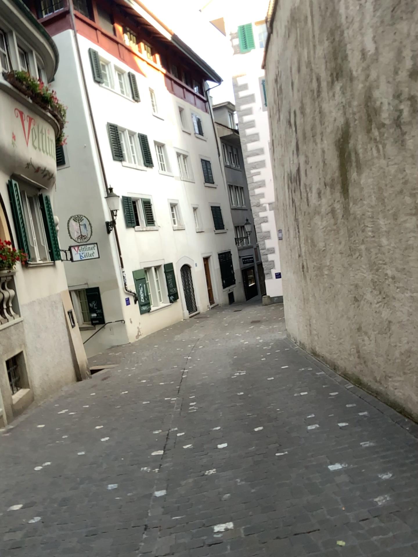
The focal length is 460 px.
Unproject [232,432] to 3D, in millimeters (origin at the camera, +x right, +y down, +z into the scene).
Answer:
(247, 1590, 4566)

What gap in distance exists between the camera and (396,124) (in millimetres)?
3477

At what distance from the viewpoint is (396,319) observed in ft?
13.4

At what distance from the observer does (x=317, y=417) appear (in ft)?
14.9

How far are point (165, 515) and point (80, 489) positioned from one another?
1.04 meters

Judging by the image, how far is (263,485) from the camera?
3.22 metres

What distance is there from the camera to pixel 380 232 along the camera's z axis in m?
4.13

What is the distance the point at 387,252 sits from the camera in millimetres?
4098

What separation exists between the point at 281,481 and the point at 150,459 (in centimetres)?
147

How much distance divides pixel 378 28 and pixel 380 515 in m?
3.46

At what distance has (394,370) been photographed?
13.9 feet

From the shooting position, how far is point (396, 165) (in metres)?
3.58

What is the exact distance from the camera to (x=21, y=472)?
4352 mm

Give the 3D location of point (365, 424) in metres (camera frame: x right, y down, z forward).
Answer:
(1.40, 1.35, 4.11)

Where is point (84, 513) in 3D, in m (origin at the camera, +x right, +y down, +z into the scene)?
(-0.87, 1.71, 3.27)
